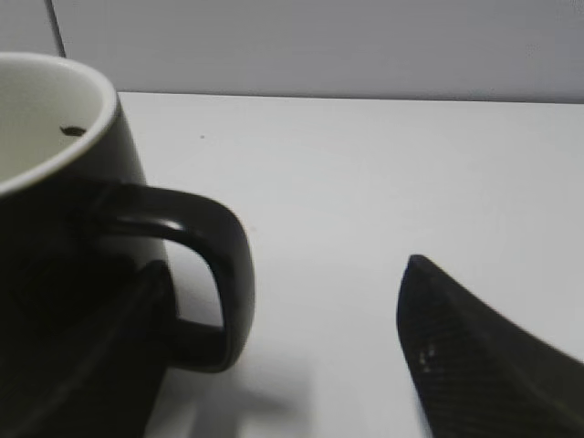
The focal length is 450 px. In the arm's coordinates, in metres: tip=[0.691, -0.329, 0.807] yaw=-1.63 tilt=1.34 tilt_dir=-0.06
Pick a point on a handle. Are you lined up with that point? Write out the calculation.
Handle: pixel (220, 275)
Going straight down, the gripper lands at: (288, 371)
Offset right in the image ≈ -0.015 m
Offset up in the image ≈ -0.015 m (as if seen from straight overhead; perspective puts the point's pixel above the landing spot)
Image right, in the arm's axes = (cos(yaw), sin(yaw)) = (cos(-1.63), sin(-1.63)) = (-0.059, -0.998)
Image up, in the arm's axes = (-sin(yaw), cos(yaw)) = (0.998, -0.059)
Move = offset right × image right + offset up × image up = -0.015 × (-0.059, -0.998) + (-0.015) × (0.998, -0.059) = (-0.014, 0.016) m
Target = tip + move = (0.691, -0.329) + (-0.014, 0.016) = (0.677, -0.313) m
Distance to move = √((-0.014)² + 0.016²) = 0.021 m
Lined up (within 0.02 m)? 0.021 ≥ 0.02, so no
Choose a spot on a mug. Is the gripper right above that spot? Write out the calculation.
Mug: pixel (55, 210)
Going straight down, the gripper lands at: (288, 371)
Offset right in the image ≈ -0.044 m
Offset up in the image ≈ -0.012 m (as if seen from straight overhead; perspective puts the point's pixel above the landing spot)
Image right, in the arm's axes = (cos(yaw), sin(yaw)) = (cos(-1.63), sin(-1.63)) = (-0.059, -0.998)
Image up, in the arm's axes = (-sin(yaw), cos(yaw)) = (0.998, -0.059)
Move = offset right × image right + offset up × image up = -0.044 × (-0.059, -0.998) + (-0.012) × (0.998, -0.059) = (-0.009, 0.045) m
Target = tip + move = (0.691, -0.329) + (-0.009, 0.045) = (0.682, -0.284) m
Distance to move = √((-0.009)² + 0.045²) = 0.046 m
Lined up (within 0.02 m)? 0.046 ≥ 0.02, so no
